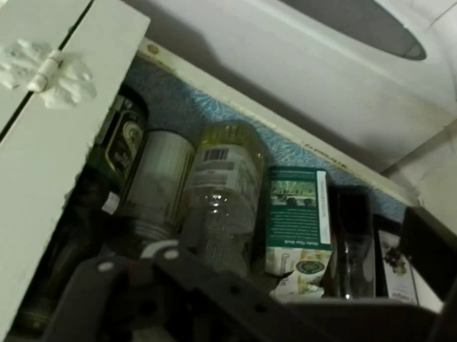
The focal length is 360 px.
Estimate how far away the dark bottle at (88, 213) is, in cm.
32.3
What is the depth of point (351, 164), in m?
0.450
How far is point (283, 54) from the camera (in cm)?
43.3
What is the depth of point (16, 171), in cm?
20.7
